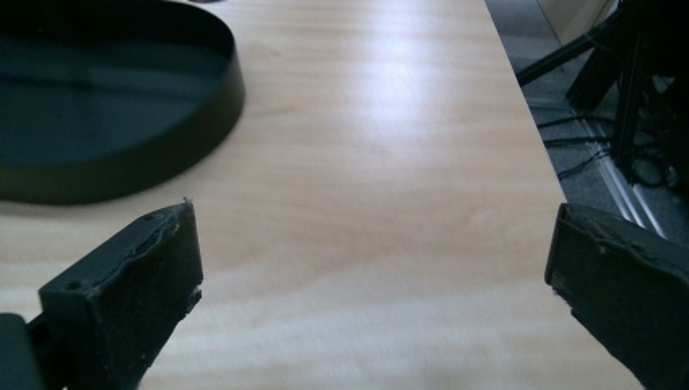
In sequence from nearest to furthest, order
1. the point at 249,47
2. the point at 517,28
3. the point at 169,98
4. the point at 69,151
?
the point at 69,151, the point at 169,98, the point at 249,47, the point at 517,28

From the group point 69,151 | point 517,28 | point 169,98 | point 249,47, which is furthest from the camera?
point 517,28

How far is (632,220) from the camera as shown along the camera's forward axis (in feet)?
3.010

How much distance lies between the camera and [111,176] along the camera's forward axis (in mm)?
161

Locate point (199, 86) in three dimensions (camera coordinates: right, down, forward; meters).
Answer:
(-0.093, -0.069, 0.227)

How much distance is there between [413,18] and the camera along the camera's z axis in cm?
29.2

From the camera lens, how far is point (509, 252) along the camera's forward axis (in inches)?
6.23

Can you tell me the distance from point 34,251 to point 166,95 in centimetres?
11.2

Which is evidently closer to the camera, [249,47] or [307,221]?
[307,221]

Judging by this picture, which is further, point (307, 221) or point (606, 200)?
point (606, 200)

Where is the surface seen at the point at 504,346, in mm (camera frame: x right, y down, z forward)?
(61, 58, 133)

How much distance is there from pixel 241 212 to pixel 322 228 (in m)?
0.040

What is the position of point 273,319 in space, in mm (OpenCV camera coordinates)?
(-28, 49, 139)

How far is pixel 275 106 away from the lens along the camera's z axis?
219mm

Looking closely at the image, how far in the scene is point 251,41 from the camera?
10.50 inches

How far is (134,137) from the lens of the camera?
0.650 ft

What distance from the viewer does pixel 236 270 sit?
152 mm

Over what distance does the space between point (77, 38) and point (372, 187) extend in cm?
25.0

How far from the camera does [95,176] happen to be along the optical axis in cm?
15.8

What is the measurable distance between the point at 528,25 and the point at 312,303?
183.3 cm

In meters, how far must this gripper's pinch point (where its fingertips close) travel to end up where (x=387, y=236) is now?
0.053

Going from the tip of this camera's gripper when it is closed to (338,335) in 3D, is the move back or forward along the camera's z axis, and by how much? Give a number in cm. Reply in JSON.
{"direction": "forward", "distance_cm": 2.3}

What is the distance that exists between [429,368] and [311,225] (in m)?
0.078

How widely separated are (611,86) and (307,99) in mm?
1304

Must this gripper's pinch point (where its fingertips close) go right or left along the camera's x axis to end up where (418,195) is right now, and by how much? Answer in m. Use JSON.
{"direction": "right", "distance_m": 0.029}

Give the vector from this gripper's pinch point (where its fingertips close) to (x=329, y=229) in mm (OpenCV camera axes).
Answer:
(-16, 10, 52)

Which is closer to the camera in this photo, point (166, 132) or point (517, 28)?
point (166, 132)
